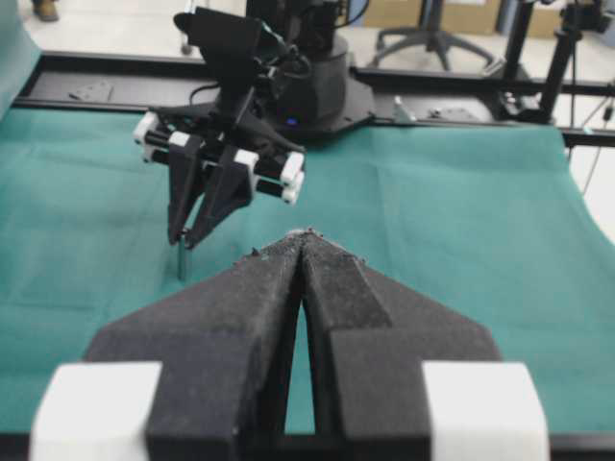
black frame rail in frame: yes
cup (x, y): no cup in this image
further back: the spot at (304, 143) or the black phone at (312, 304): black phone not visible
